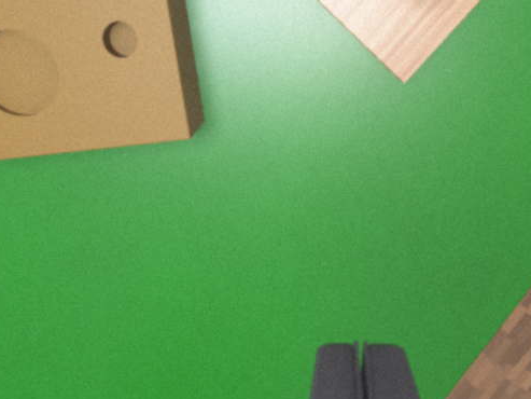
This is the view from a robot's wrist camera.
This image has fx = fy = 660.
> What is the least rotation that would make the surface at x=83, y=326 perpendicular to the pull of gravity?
0°.
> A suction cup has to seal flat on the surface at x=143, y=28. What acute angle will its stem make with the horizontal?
90°.
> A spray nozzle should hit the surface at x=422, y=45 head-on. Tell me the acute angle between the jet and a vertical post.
0°.
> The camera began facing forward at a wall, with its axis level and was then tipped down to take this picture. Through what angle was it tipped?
74°.
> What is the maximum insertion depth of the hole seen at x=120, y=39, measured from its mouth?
1.6 cm.
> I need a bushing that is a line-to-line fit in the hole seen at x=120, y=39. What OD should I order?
1.9 cm.
